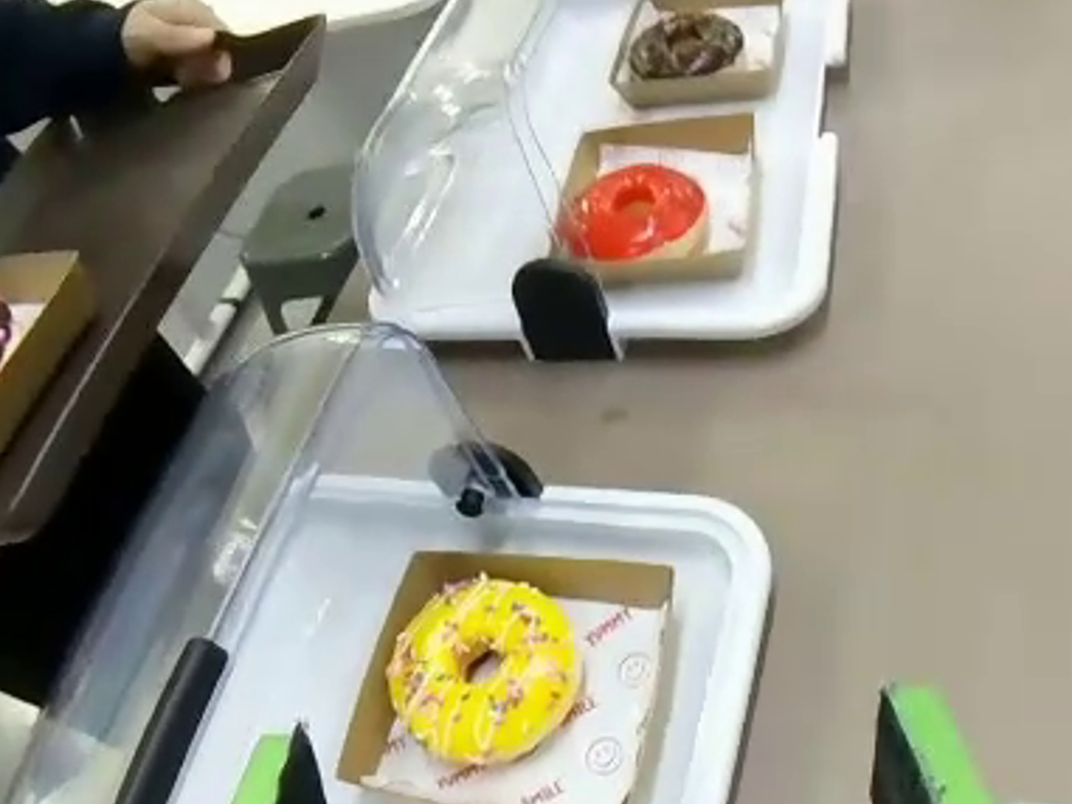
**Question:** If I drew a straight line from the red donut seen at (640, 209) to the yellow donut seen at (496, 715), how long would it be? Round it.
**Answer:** approx 35 cm

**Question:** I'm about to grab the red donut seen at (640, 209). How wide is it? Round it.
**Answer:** Something like 9 cm.

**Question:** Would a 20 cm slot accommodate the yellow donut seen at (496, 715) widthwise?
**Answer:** Yes.

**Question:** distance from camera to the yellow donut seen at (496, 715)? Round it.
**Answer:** Its depth is about 45 cm.

